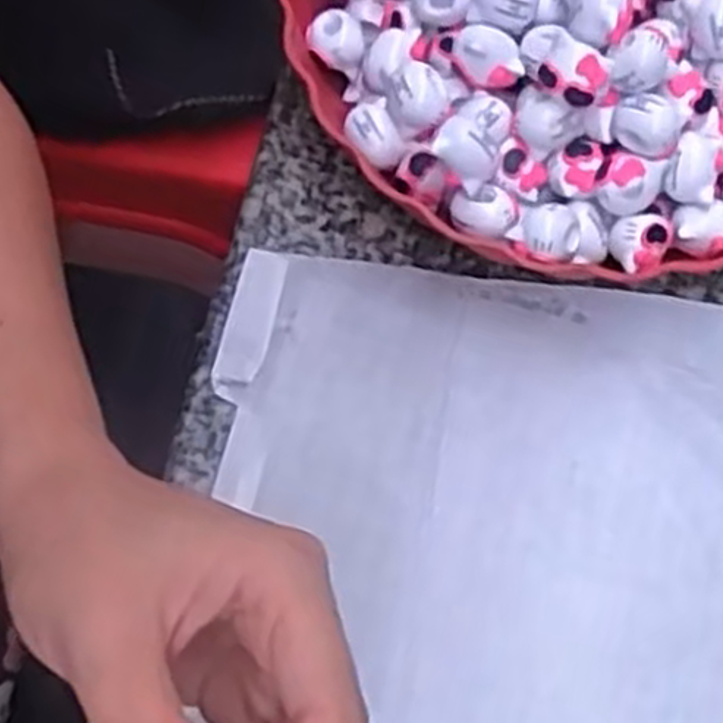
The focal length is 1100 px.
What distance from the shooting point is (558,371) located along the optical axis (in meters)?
0.422

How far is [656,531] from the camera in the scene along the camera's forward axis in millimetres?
406

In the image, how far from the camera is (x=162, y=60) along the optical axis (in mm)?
760

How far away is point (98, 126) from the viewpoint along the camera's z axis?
76.0cm

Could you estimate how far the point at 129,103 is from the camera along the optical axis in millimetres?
765

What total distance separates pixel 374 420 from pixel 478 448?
0.040 meters

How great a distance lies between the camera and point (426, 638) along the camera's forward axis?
39.1 cm

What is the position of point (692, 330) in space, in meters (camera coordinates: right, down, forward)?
(0.129, -0.012, 0.420)

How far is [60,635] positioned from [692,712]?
23.9 cm

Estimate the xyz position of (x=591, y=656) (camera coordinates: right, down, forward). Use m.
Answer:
(0.082, 0.104, 0.388)

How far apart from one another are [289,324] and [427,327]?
0.174ft

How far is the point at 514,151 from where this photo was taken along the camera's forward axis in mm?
408

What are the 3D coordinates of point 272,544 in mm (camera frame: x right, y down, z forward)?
(-19, 41, 248)

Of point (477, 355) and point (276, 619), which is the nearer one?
point (276, 619)

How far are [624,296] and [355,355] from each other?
0.107 meters

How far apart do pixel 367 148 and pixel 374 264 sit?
0.049 m

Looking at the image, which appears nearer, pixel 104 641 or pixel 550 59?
pixel 104 641

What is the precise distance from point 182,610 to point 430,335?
201 millimetres

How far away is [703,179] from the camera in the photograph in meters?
0.403

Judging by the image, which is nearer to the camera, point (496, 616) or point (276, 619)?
point (276, 619)

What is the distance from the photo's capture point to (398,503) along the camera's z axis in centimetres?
40.5
